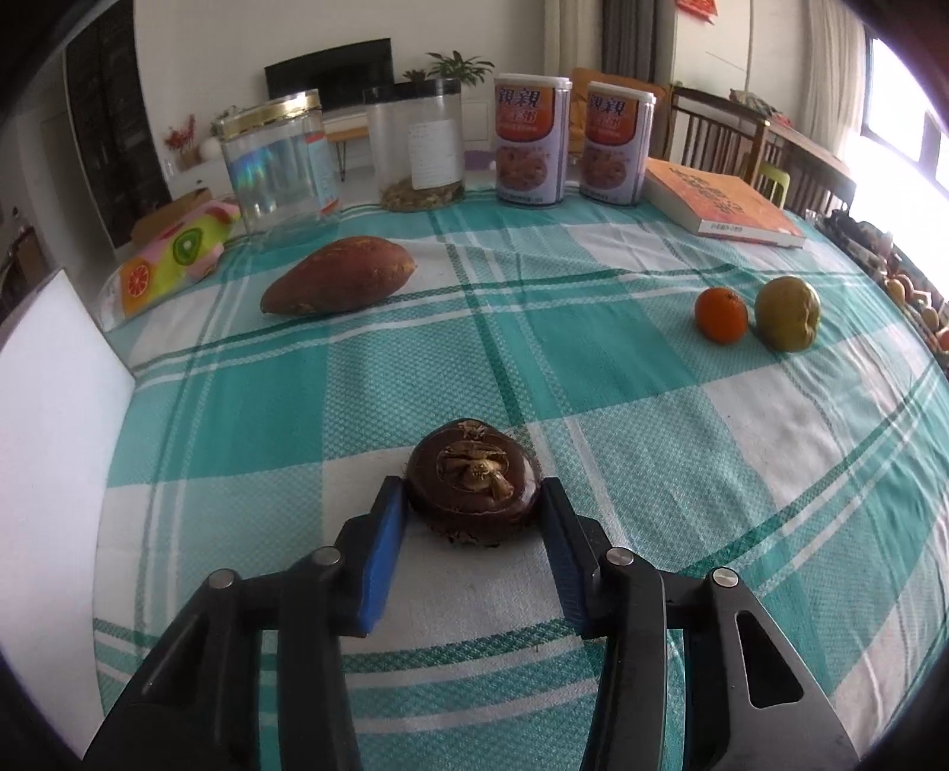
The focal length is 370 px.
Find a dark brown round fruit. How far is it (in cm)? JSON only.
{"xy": [473, 483], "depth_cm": 10.8}
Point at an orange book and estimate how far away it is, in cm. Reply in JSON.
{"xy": [703, 201], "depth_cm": 26.6}
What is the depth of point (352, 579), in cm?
7.0
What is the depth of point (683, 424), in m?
0.141
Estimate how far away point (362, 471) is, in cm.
13.3
